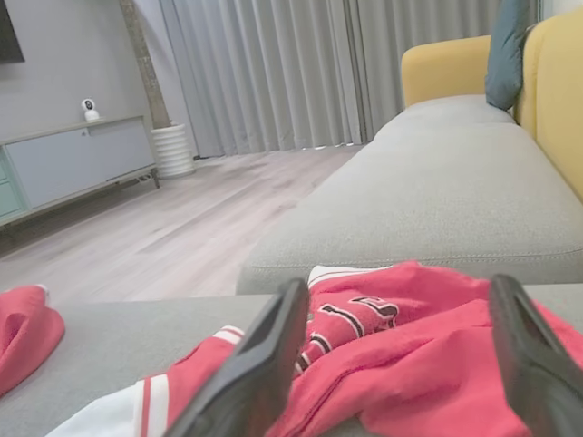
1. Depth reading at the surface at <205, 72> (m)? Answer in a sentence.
The depth at the surface at <205, 72> is 4.19 m.
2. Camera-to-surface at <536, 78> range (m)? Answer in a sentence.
The camera sees the surface at <536, 78> at a depth of 1.41 m.
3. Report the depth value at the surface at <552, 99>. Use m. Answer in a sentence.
The range from the camera to the surface at <552, 99> is 1.04 m.
